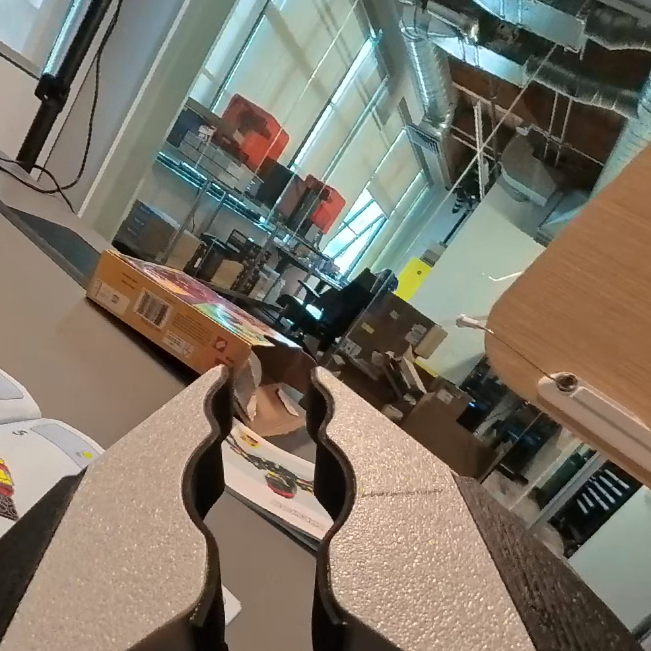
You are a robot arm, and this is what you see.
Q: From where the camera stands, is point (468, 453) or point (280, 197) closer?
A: Point (468, 453).
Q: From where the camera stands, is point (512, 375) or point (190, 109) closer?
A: Point (512, 375).
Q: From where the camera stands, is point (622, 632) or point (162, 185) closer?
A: Point (622, 632).
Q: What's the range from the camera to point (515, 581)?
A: 0.07 metres.
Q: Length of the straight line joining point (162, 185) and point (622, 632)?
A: 4.60 metres.
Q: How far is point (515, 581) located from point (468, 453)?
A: 2.84 metres.
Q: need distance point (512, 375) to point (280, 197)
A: 4.59 metres.
